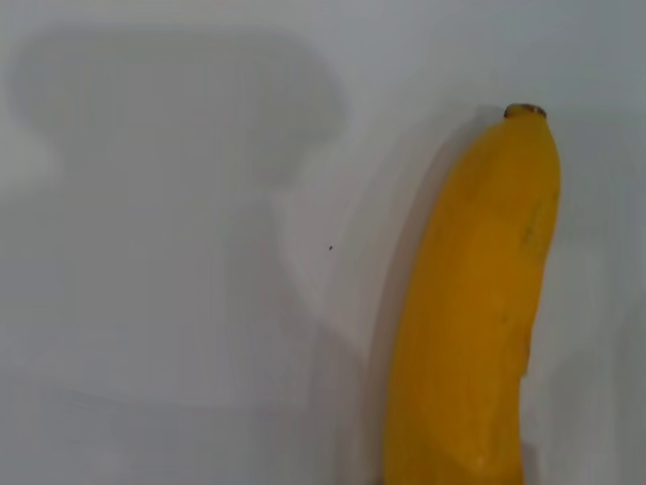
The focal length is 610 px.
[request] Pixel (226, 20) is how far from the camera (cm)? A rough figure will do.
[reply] About 22 cm.
